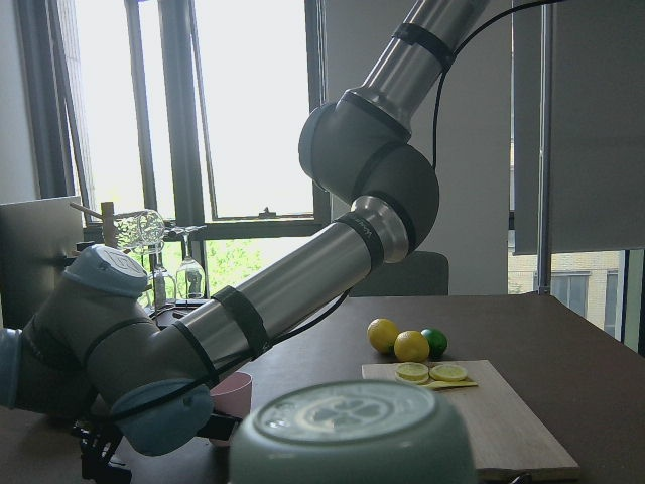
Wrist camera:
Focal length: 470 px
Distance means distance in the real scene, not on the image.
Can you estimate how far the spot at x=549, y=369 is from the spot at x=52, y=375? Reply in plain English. About 0.804 m apart.
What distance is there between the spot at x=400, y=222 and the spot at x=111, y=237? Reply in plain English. Approximately 0.628 m.
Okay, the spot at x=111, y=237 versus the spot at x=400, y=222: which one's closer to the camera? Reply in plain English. The spot at x=400, y=222, it seems.
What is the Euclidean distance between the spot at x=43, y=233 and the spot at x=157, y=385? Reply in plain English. My estimate is 0.837 m.
